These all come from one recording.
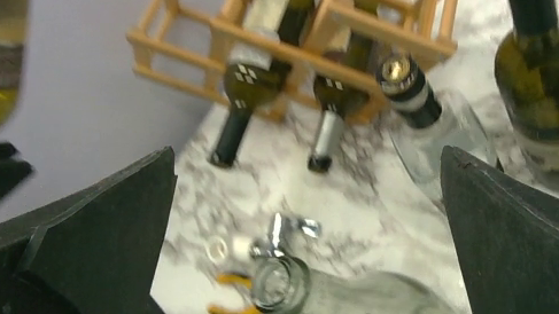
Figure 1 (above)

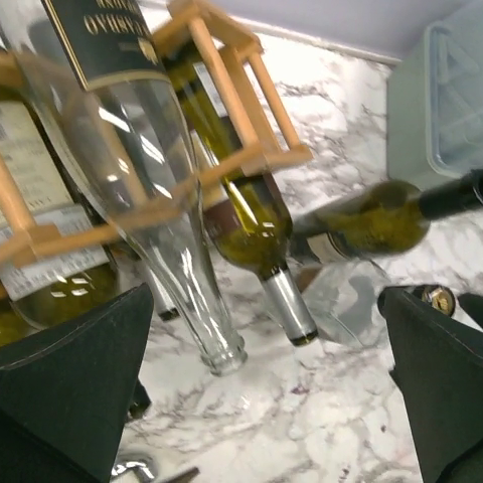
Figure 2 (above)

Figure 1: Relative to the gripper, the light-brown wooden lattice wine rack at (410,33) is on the right.
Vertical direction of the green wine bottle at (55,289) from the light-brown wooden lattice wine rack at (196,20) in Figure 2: down
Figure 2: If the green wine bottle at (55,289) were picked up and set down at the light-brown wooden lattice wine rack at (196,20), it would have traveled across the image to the right.
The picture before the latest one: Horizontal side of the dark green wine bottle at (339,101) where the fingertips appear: left
